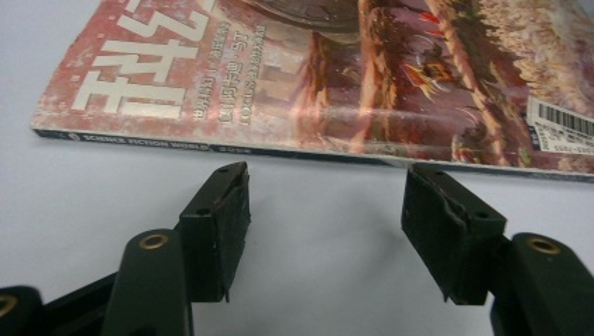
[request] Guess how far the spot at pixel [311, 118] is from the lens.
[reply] Roughly 125mm.
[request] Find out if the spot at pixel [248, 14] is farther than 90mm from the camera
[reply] Yep.
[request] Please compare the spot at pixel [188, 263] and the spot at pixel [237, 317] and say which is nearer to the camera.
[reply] The spot at pixel [188, 263].
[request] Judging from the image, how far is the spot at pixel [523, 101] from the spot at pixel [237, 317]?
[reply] Roughly 150mm.
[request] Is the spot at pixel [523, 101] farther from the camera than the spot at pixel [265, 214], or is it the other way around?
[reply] The spot at pixel [523, 101].
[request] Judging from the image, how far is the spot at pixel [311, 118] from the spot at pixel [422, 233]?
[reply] Roughly 64mm.
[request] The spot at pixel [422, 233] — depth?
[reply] Roughly 82mm.
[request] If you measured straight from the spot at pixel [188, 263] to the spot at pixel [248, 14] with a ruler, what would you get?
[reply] Roughly 128mm.
